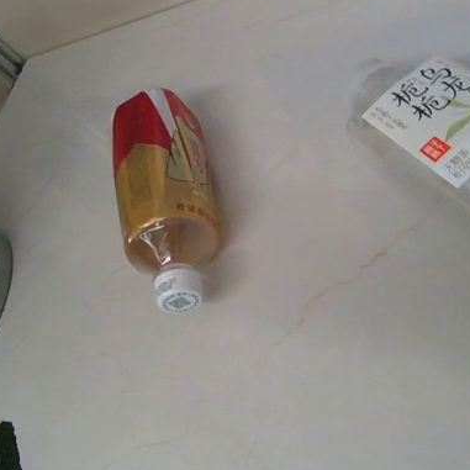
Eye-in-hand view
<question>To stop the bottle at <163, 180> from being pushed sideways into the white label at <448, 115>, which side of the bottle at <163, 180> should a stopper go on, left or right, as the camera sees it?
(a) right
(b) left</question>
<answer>a</answer>
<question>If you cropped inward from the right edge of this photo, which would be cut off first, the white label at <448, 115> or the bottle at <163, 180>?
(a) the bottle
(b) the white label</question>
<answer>b</answer>
